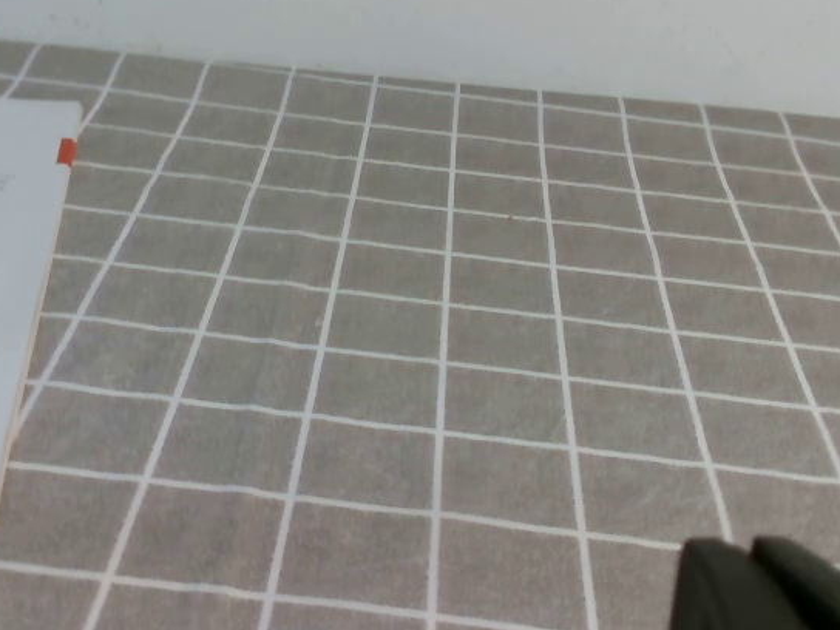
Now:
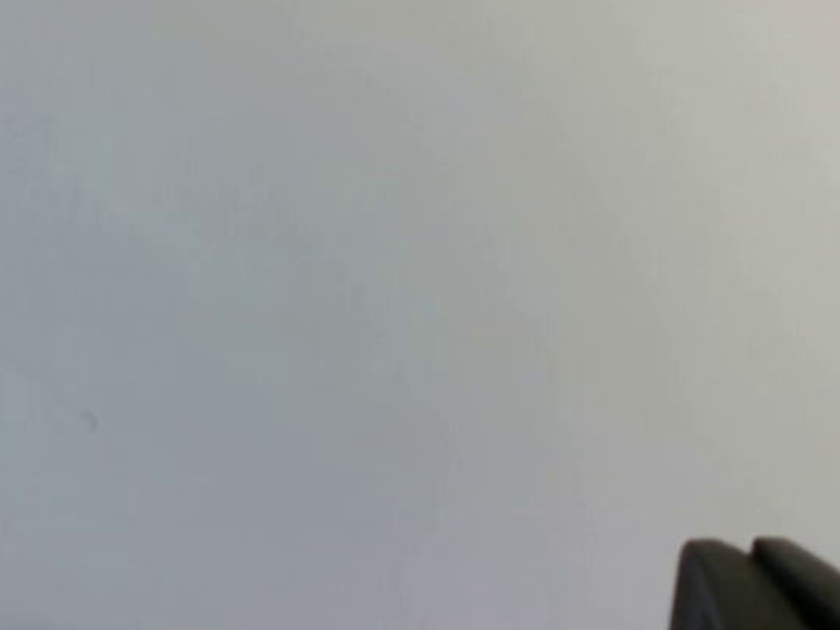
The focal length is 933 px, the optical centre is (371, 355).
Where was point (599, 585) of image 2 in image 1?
out of view
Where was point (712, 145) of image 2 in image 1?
out of view
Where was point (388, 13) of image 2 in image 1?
out of view
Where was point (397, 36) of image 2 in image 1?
out of view
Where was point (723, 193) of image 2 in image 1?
out of view
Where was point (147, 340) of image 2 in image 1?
out of view
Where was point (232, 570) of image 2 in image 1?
out of view
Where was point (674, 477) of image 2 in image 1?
out of view
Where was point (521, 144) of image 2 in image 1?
out of view
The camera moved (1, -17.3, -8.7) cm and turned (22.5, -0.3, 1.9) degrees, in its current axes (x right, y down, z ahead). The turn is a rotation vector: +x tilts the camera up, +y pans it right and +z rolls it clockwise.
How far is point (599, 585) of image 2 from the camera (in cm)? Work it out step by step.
In image 1: out of view, so can't triangulate
Estimated depth ≈ 63.4 cm
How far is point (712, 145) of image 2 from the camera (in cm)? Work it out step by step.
In image 1: out of view, so can't triangulate
Estimated depth ≈ 50.2 cm
